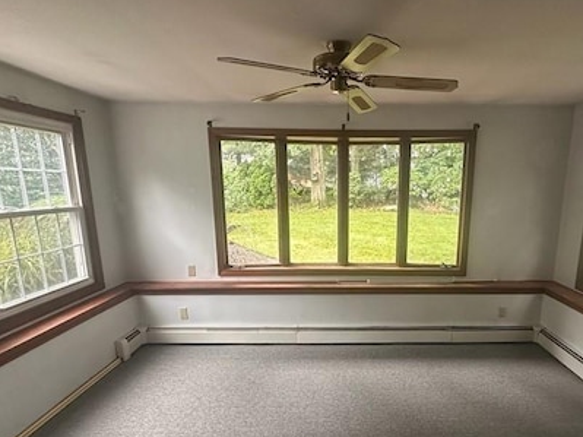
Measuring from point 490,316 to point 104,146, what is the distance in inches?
158

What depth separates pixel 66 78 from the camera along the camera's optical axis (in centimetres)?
299

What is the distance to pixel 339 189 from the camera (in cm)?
355

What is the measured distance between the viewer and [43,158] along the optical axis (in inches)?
121

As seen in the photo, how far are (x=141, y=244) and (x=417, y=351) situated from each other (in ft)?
9.66

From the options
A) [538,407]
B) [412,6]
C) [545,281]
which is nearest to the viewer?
[412,6]

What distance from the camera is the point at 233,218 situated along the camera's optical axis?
3.77 meters

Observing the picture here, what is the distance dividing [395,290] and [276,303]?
118 cm

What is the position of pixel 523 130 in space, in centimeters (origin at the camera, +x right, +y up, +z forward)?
(224, 83, 319)

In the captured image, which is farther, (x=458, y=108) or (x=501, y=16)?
(x=458, y=108)

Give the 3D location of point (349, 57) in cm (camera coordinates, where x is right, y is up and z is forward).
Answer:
(27, 67, 160)

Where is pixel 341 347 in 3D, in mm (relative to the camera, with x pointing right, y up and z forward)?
(516, -1301, 3334)

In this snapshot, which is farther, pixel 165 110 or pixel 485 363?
pixel 165 110

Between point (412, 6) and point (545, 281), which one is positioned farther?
point (545, 281)

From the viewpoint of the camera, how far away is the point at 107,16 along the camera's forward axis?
6.14ft

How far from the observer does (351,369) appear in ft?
9.44

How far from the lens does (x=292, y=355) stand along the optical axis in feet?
10.5

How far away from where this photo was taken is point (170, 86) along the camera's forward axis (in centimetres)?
307

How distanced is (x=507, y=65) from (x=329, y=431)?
8.45ft

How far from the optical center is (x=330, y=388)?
2.60 metres

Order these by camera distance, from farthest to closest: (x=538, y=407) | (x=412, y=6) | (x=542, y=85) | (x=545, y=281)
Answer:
(x=545, y=281), (x=542, y=85), (x=538, y=407), (x=412, y=6)

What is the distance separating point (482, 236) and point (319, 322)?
1886mm

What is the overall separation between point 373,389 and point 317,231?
65.9 inches
